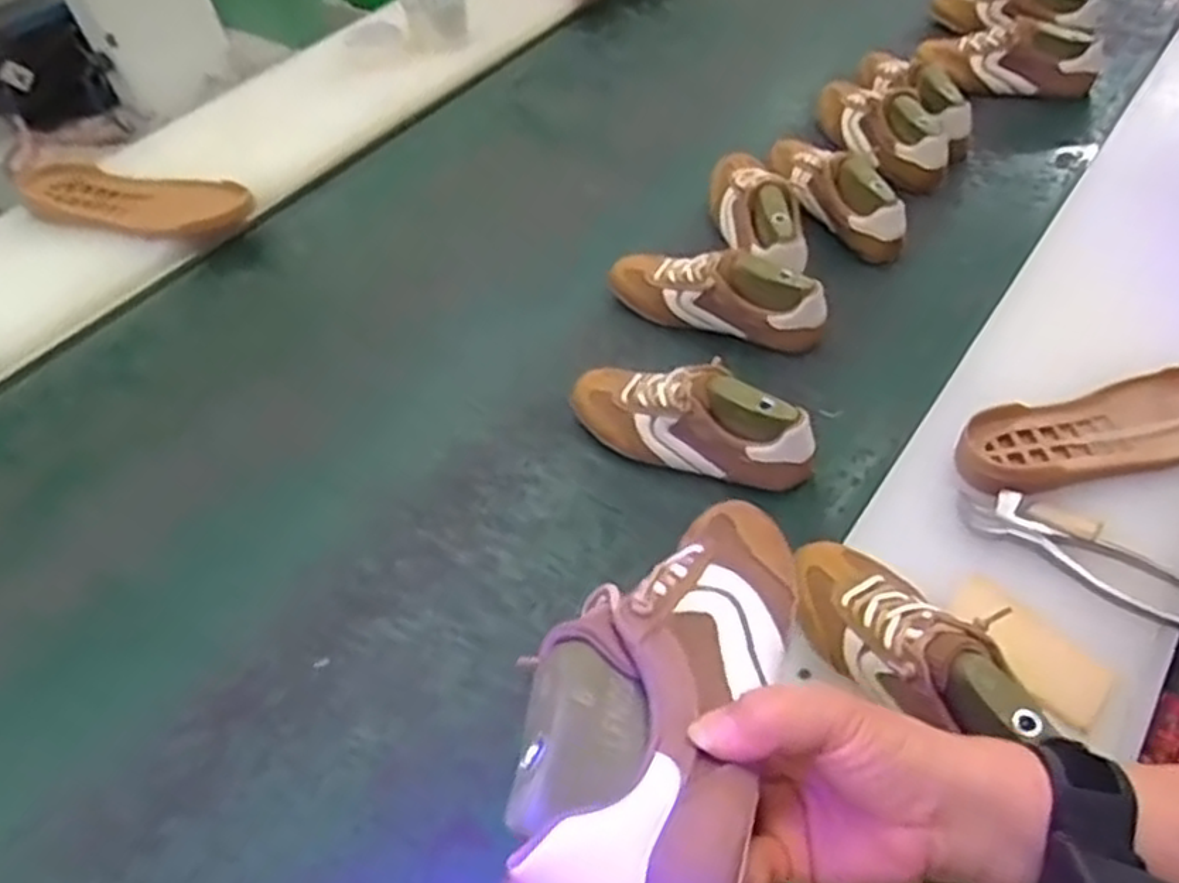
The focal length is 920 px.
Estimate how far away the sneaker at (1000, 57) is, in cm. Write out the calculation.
Edge pixels: (918, 51), (1102, 61)
True size across the line of sight: about 25.0 cm
Apparent size = sqrt((1102 - 918)^2 + (61 - 51)^2) = 184 px
Distance from the camera = focal length * true size / apparent size = 920 * 25.0 / 184 = 125.0 cm
